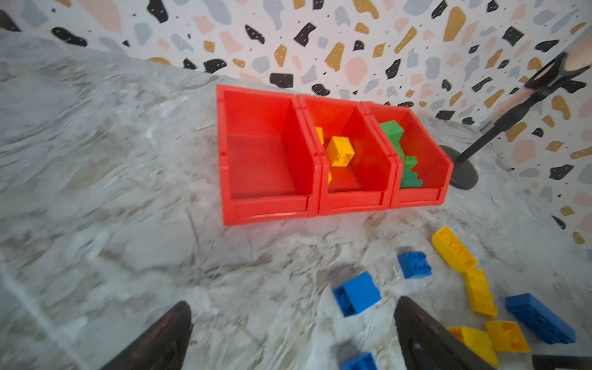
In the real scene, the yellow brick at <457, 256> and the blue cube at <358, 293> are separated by one hundred ninety-seven millimetres, point to point.
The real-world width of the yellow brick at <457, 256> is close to forty millimetres.
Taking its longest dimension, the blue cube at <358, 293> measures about forty-eight millimetres.
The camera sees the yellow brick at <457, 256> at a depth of three hundred sixteen millimetres.
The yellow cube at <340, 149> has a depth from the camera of three hundred fifty-five millimetres.
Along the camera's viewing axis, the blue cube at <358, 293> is two hundred thirty-three millimetres out.
